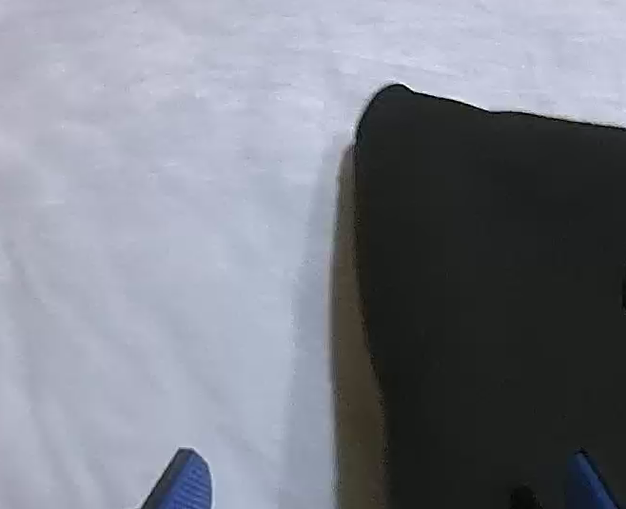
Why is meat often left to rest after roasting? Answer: Resting helps the meat keep its juices when it is cut.
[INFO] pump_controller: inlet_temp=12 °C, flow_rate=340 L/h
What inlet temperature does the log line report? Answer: The log line reports an inlet temperature of 12 °C.
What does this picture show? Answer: A dark cloth-like item with a brown edge lies on a pale, slightly wrinkled fabric surface, with two blue gripper tips at the bottom.
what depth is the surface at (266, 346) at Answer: About 231 millimetres.
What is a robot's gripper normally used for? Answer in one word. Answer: Grasping
